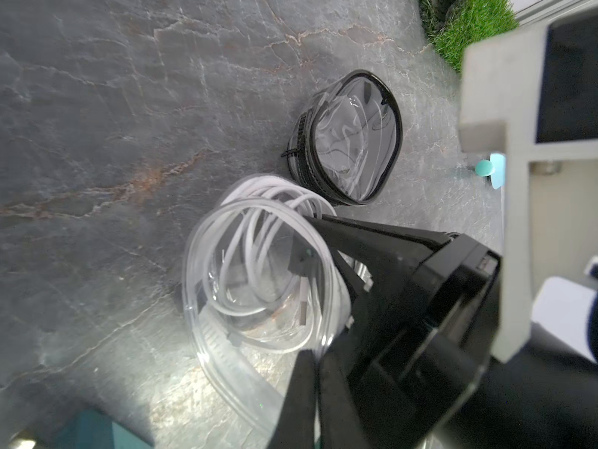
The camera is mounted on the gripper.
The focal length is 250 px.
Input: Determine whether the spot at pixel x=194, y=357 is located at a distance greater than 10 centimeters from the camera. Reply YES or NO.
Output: YES
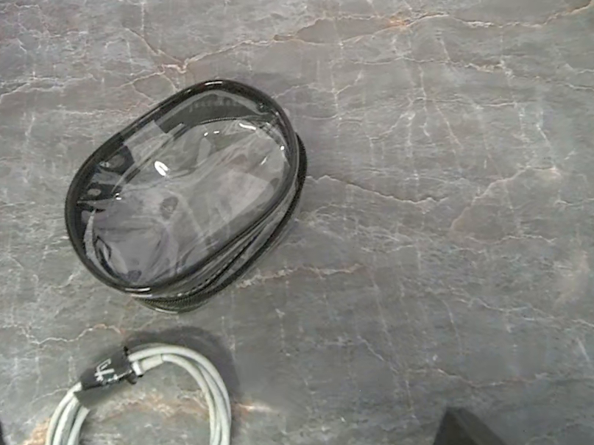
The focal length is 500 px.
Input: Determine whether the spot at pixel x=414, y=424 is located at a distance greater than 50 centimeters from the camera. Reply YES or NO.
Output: NO
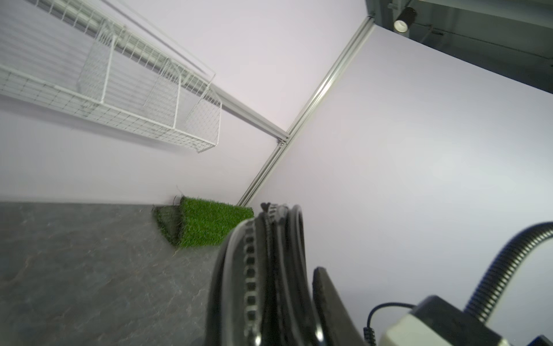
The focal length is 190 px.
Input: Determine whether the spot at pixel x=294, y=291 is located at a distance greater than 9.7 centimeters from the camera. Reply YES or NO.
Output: NO
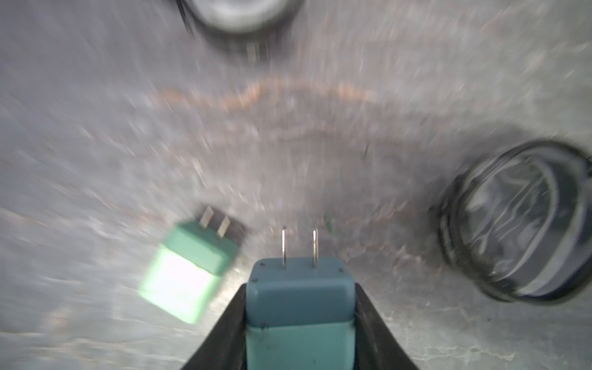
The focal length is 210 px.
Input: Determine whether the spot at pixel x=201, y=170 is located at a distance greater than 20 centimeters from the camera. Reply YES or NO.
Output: NO
